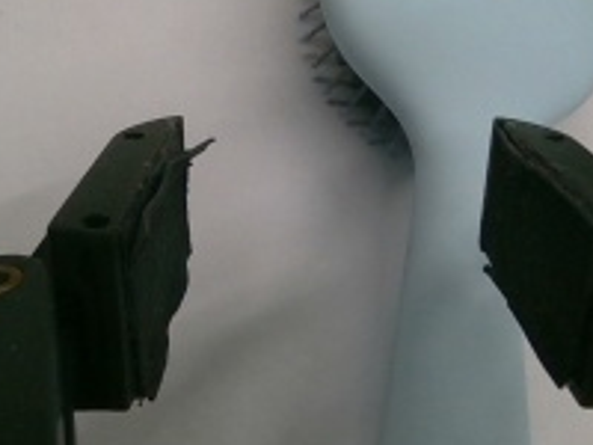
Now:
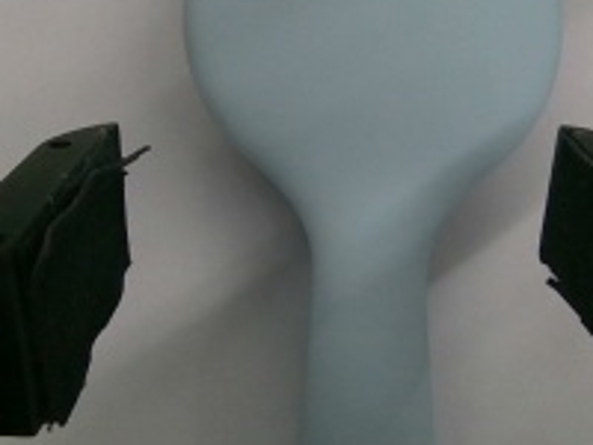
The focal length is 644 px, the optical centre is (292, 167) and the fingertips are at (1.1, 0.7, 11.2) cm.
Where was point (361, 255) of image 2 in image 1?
[464, 154]
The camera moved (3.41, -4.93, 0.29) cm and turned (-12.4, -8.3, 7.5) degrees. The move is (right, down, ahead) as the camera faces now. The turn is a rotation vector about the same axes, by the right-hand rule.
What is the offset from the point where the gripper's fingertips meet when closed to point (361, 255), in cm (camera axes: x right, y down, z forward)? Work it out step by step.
Match in image 1: (464, 154)
Lens distortion: small
Corrected for the turn = (464, 154) rotated by (12.4, 8.3, -7.5) degrees = (563, -24)
Disparity in y = -24 - 255 = -279 px
Pixels from centre = -24 - 167 = -191 px
Depth = (focal length * move down - pixels from centre * move ahead) / disparity = (644 * (-4.93) - (-191) * 0.29) / (-279) = (-3174.92 - (-55.39)) / (-279) = -3119.53 / (-279) = 11.2 cm
Right of the camera = (x - centre x) * depth / focal length = (361 - 292) * 11.2 / 644 = 1.2 cm
Down from the camera = (y - centre y) * depth / focal length = (255 - 167) * 11.2 / 644 = 1.5 cm
Offset = (right, down, depth) - fingertips = (1.2, 1.5, 11.2) - (1.1, 0.7, 11.2) = (0.1, 0.8, 0.0) cm
Is that point where the fingertips would close? yes
